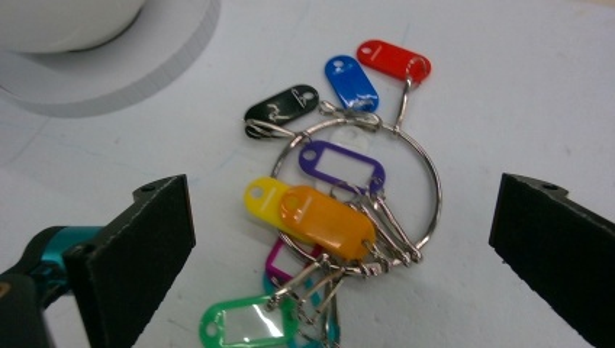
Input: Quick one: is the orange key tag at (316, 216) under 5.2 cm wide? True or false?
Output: True.
